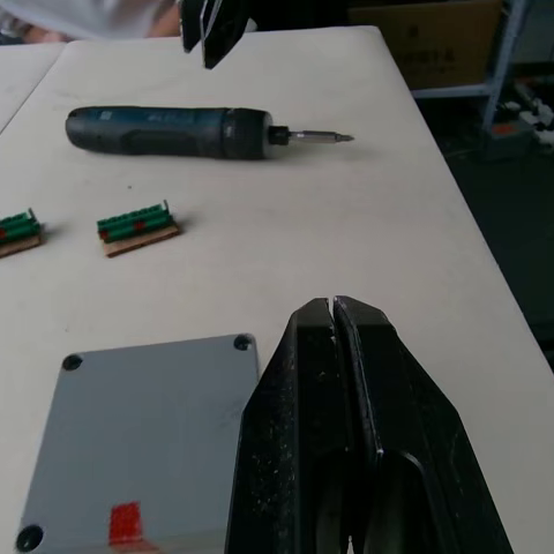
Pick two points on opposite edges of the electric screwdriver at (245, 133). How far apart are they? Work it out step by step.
Physical size ~ 23.7 cm
Opposite edges: (66, 126), (352, 138)
Size in pixels = sqrt((352 - 66)**2 + (138 - 126)**2) = 286 px
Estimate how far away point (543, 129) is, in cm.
146.4
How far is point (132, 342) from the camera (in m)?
0.254
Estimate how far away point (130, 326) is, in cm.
26.1
